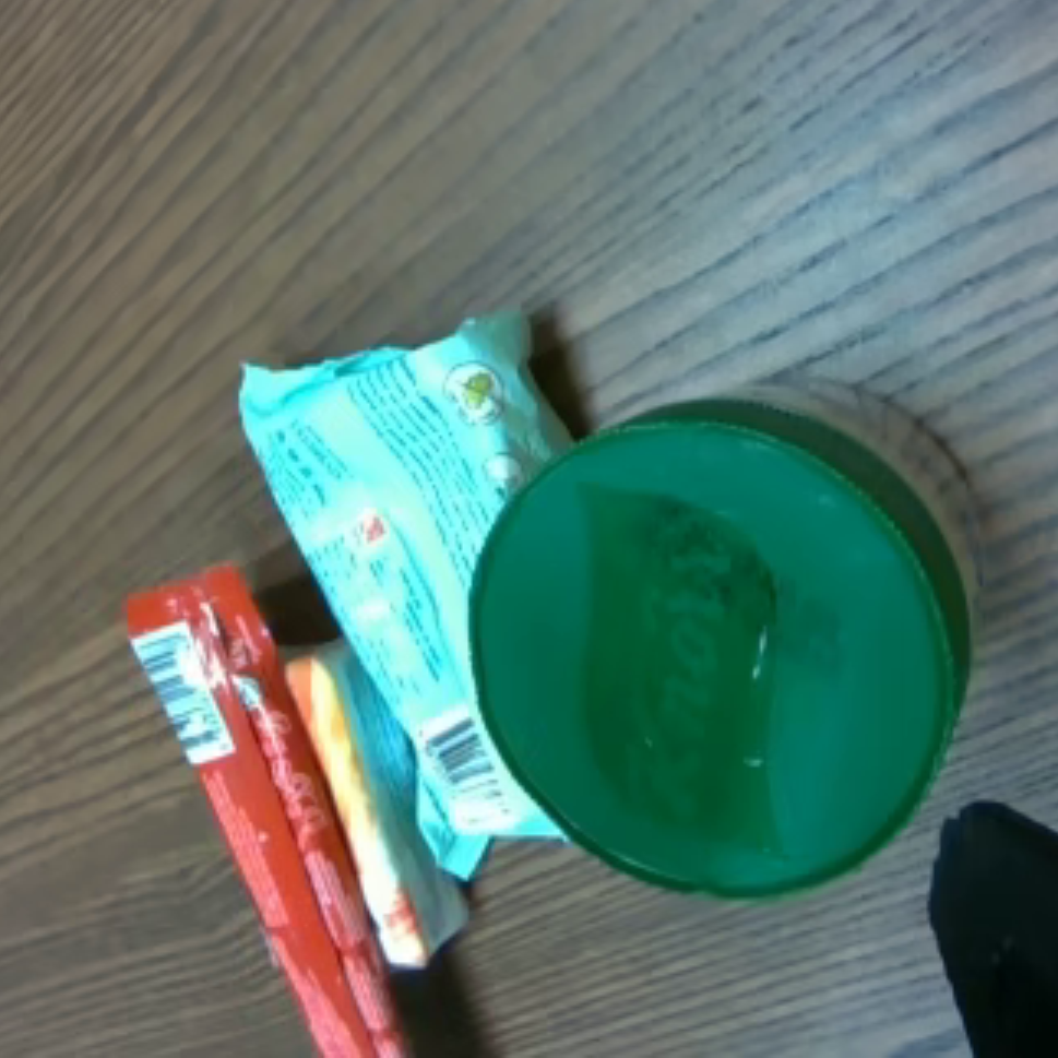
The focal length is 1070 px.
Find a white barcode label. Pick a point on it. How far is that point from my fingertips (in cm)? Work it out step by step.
Where the fingertips would meet: at (429, 854), depth: about 9.5 cm
White barcode label: at (168, 650), depth: about 24.8 cm
Forward = object depth - fingertip depth = 24.8 - 9.5 = 15.3 cm
Right of the fingertips: about -6.1 cm
Down from the fingertips: about 0.8 cm
Total distance = sqrt(forward^2 + right^2 + down^2) = sqrt(15.3^2 + (-6.1)^2 + 0.8^2) = 16.5 cm
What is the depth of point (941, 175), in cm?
19.4
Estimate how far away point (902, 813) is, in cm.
13.0
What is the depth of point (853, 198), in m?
0.201
